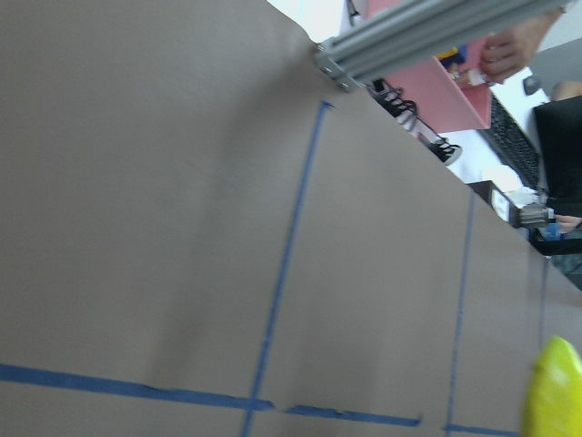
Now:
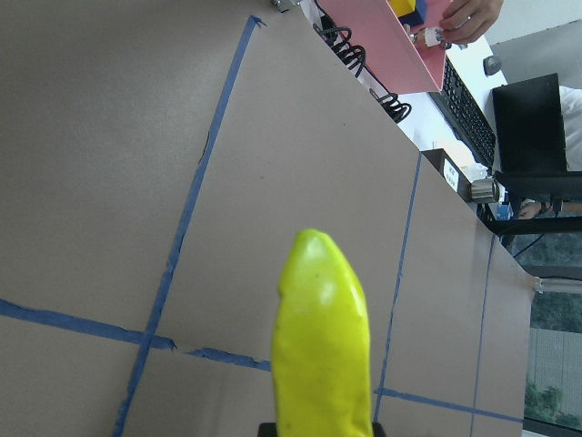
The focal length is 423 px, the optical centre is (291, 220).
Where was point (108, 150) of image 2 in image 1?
[216, 243]
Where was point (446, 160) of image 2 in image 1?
[495, 191]
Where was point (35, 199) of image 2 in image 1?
[166, 295]
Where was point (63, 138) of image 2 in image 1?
[183, 240]
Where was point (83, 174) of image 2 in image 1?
[199, 267]
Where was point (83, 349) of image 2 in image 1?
[205, 418]
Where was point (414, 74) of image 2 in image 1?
[461, 115]
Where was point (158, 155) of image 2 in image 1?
[254, 239]
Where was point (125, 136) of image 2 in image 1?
[228, 228]
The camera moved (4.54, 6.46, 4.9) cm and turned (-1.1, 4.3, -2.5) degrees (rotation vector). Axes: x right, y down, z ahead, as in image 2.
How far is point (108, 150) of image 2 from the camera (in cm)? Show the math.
Same point in image 1: (216, 243)
Lens distortion: small
With the camera's turn undone = (216, 243) rotated by (1.1, -4.3, 2.5) degrees = (182, 231)
Shift in y = 231 − 150 = 81 px
Pixels from centre = 231 − 220 = 11 px
Depth = (focal length × move down − pixels from centre × move ahead) / shift = (423 × 6.46 − 11 × 4.9) / 81 = (2732.58 − 53.9) / 81 = 2678.68 / 81 = 33.1 cm
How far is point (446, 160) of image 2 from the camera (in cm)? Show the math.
Same point in image 1: (495, 191)
Lens distortion: small
With the camera's turn undone = (495, 191) rotated by (1.1, -4.3, 2.5) degrees = (459, 192)
Shift in y = 192 − 160 = 32 px
Pixels from centre = 192 − 220 = -28 px
Depth = (focal length × move down − pixels from centre × move ahead) / shift = (423 × 6.46 − (-28) × 4.9) / 32 = (2732.58 − (-137.2)) / 32 = 2869.78 / 32 = 89.7 cm
